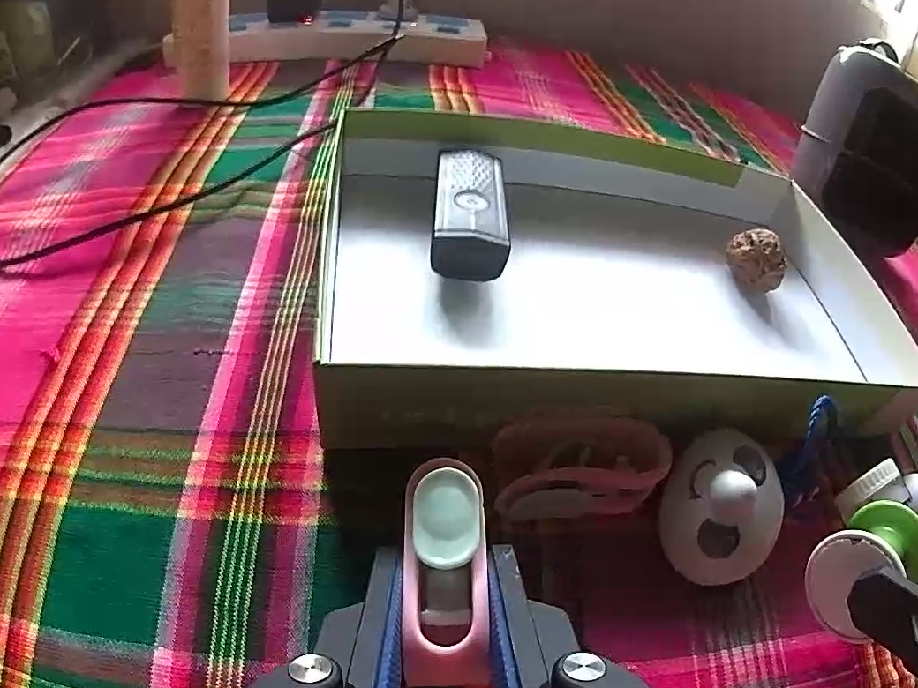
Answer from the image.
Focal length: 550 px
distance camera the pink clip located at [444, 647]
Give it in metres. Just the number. 0.101
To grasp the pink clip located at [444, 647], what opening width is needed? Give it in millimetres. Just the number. 17
